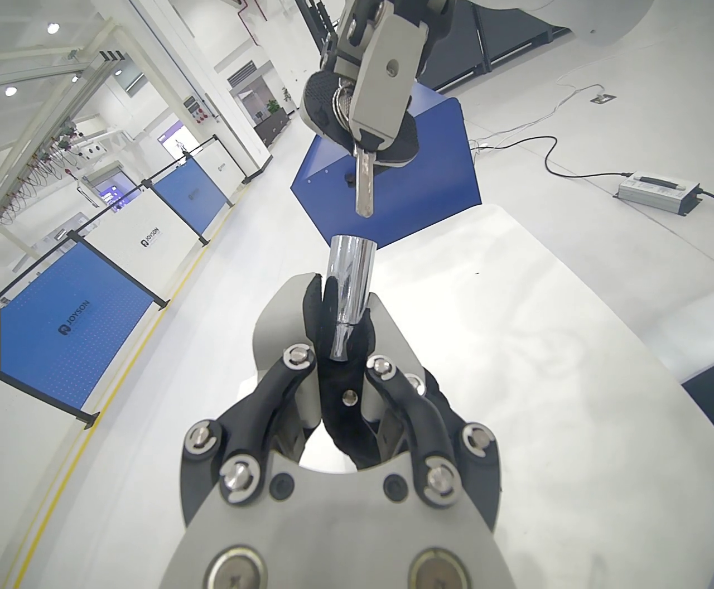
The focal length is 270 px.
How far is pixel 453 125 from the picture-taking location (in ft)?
1.770

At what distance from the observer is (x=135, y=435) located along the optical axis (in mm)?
1725

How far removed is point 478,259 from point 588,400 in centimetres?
28.1

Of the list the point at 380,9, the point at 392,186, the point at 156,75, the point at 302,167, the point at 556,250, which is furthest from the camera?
the point at 156,75

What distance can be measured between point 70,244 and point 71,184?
83.18 inches

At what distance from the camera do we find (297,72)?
214.80 inches

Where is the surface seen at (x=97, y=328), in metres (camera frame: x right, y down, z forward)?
(-2.588, 0.308, 2.706)

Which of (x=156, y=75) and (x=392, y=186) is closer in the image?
(x=392, y=186)

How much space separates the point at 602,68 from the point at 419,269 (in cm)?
306.8

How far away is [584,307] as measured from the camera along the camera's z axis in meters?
0.336

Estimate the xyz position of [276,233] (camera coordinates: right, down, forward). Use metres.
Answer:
(-0.712, -0.724, 2.937)

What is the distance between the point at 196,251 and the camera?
419.4cm

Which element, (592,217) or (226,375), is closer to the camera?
(592,217)

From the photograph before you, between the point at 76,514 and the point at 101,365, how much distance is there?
5.100 feet

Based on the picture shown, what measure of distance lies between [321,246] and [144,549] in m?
2.053

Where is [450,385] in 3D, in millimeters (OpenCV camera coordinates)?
(149, 117, 359)

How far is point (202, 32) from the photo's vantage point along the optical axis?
4.668 metres

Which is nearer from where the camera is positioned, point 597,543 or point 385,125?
point 385,125

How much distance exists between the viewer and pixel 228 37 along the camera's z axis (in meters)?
4.888

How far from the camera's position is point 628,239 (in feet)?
3.167

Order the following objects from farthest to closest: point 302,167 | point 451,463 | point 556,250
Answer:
1. point 556,250
2. point 302,167
3. point 451,463

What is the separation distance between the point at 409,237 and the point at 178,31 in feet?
20.233

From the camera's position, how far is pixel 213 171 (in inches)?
199.19
